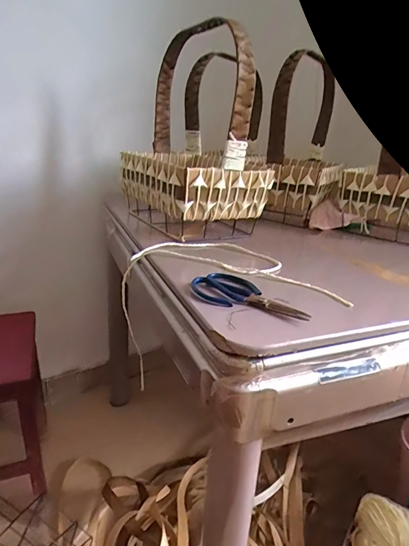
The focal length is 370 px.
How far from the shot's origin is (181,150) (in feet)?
3.48

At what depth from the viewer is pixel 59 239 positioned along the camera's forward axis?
1255 millimetres

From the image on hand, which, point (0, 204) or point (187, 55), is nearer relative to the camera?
point (187, 55)

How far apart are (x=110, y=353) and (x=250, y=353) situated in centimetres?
117.2

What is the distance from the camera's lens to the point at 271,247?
3.374ft

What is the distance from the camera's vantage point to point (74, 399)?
144.2 cm

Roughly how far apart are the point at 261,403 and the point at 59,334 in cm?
117.5

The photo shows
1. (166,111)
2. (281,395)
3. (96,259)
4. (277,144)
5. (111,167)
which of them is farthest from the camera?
(96,259)

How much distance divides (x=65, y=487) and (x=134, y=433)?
34.8cm

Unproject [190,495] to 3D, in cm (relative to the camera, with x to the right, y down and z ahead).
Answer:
(-3.9, 62.8, 105.4)

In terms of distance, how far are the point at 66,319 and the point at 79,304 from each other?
0.08m

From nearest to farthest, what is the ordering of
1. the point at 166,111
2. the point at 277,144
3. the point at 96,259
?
the point at 277,144 → the point at 166,111 → the point at 96,259

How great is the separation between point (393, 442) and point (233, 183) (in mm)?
952

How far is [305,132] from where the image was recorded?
1.20 metres

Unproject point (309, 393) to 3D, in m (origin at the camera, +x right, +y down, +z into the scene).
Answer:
(0.128, 0.147, 0.456)

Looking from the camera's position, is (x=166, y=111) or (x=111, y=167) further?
(x=111, y=167)

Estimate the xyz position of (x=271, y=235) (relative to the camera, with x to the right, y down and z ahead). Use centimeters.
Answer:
(18.5, -10.2, 102.4)

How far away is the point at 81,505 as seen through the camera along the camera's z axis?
105.8 cm

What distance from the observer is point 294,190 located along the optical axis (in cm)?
94.9

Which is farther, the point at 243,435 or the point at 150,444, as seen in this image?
the point at 150,444

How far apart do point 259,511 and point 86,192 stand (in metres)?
1.04

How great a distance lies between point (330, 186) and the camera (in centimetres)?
104.9

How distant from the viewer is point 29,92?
0.74 metres
